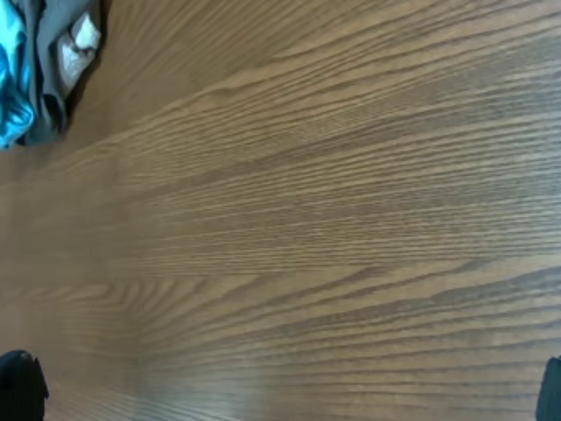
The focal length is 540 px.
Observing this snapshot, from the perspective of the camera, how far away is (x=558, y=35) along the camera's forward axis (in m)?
0.258

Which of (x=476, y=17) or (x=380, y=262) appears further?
(x=380, y=262)

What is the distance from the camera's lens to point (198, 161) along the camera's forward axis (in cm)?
47.6

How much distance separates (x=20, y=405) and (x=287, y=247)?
31.8 cm

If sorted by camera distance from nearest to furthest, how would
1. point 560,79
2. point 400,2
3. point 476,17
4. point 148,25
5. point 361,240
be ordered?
point 560,79, point 476,17, point 400,2, point 361,240, point 148,25

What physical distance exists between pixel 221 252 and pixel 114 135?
0.697ft

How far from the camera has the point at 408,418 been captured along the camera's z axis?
13.28 inches

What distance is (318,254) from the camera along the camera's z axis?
38.2cm

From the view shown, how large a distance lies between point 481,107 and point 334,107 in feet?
0.343

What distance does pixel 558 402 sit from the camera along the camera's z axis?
0.091 metres

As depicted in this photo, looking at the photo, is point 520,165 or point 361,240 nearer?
point 520,165

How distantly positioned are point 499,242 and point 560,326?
0.051 m

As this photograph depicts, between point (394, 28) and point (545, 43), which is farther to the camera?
point (394, 28)

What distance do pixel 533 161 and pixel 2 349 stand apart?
0.877 meters

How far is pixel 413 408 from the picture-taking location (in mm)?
334

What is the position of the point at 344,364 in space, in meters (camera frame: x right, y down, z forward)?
(0.045, 0.106, 0.372)

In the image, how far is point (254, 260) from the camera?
0.431 metres

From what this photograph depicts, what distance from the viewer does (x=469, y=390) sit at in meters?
0.307

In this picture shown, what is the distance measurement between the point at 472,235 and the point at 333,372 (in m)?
0.147

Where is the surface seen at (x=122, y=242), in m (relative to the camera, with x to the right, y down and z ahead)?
(-0.170, 0.034, 0.581)

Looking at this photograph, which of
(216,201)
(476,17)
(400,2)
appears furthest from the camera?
(216,201)

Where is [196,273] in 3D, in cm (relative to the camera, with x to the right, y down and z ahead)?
(-7.5, 5.7, 48.7)

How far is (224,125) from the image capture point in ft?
1.470
